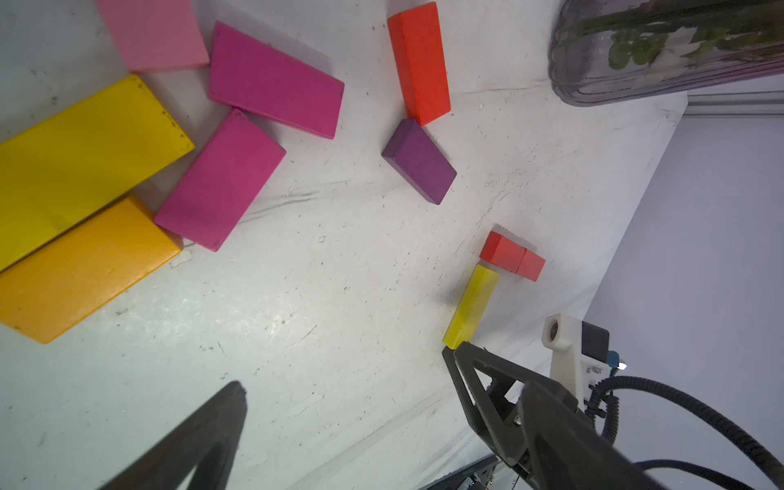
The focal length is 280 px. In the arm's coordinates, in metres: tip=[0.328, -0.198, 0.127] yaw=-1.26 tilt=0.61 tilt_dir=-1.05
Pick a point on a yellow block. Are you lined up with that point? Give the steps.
Yellow block: pixel (84, 156)
Where the gripper would land if lowered straight down: (292, 274)
Offset right in the picture ≈ -0.073 m
Offset up in the picture ≈ 0.074 m
Picture right, in the arm's axes = (cos(yaw), sin(yaw)) = (cos(-1.26), sin(-1.26)) = (0.306, -0.952)
Picture up, in the arm's axes = (-sin(yaw), cos(yaw)) = (0.952, 0.306)
Move = offset right × picture right + offset up × picture up = -0.073 × (0.306, -0.952) + 0.074 × (0.952, 0.306) = (0.048, 0.092) m
Target = tip + move = (0.328, -0.198) + (0.048, 0.092) = (0.376, -0.106) m
Distance to move = √(0.048² + 0.092²) = 0.104 m
Lined up (within 0.02 m)? 0.104 ≥ 0.02, so no
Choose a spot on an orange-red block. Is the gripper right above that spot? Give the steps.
Orange-red block: pixel (419, 64)
Where the gripper would land if lowered straight down: (292, 274)
Offset right in the picture ≈ 0.085 m
Offset up in the picture ≈ 0.118 m
Picture right, in the arm's axes = (cos(yaw), sin(yaw)) = (cos(-1.26), sin(-1.26)) = (0.306, -0.952)
Picture up, in the arm's axes = (-sin(yaw), cos(yaw)) = (0.952, 0.306)
Move = offset right × picture right + offset up × picture up = 0.085 × (0.306, -0.952) + 0.118 × (0.952, 0.306) = (0.138, -0.045) m
Target = tip + move = (0.328, -0.198) + (0.138, -0.045) = (0.466, -0.243) m
Distance to move = √(0.138² + (-0.045)²) = 0.145 m
Lined up (within 0.02 m)? 0.145 ≥ 0.02, so no
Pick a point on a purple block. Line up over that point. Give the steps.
Purple block: pixel (419, 162)
Where the gripper would land if lowered straight down: (292, 274)
Offset right in the picture ≈ 0.090 m
Offset up in the picture ≈ 0.064 m
Picture right, in the arm's axes = (cos(yaw), sin(yaw)) = (cos(-1.26), sin(-1.26)) = (0.306, -0.952)
Picture up, in the arm's axes = (-sin(yaw), cos(yaw)) = (0.952, 0.306)
Move = offset right × picture right + offset up × picture up = 0.090 × (0.306, -0.952) + 0.064 × (0.952, 0.306) = (0.088, -0.066) m
Target = tip + move = (0.328, -0.198) + (0.088, -0.066) = (0.416, -0.264) m
Distance to move = √(0.088² + (-0.066)²) = 0.110 m
Already lined up (within 0.02 m)? 0.110 ≥ 0.02, so no
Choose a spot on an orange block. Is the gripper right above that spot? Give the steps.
Orange block: pixel (84, 272)
Where the gripper would land if lowered straight down: (292, 274)
Offset right in the picture ≈ -0.084 m
Offset up in the picture ≈ 0.031 m
Picture right, in the arm's axes = (cos(yaw), sin(yaw)) = (cos(-1.26), sin(-1.26)) = (0.306, -0.952)
Picture up, in the arm's axes = (-sin(yaw), cos(yaw)) = (0.952, 0.306)
Move = offset right × picture right + offset up × picture up = -0.084 × (0.306, -0.952) + 0.031 × (0.952, 0.306) = (0.004, 0.089) m
Target = tip + move = (0.328, -0.198) + (0.004, 0.089) = (0.332, -0.109) m
Distance to move = √(0.004² + 0.089²) = 0.089 m
Lined up (within 0.02 m)? 0.089 ≥ 0.02, so no
